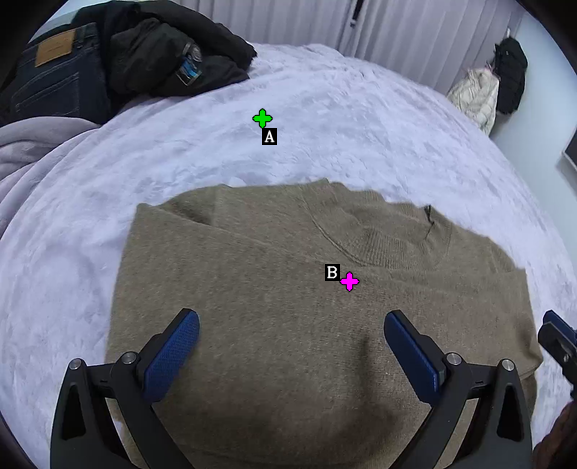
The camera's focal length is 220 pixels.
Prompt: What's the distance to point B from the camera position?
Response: 15.0 cm

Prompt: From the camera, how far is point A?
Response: 27.9 cm

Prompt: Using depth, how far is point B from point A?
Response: 25.8 cm

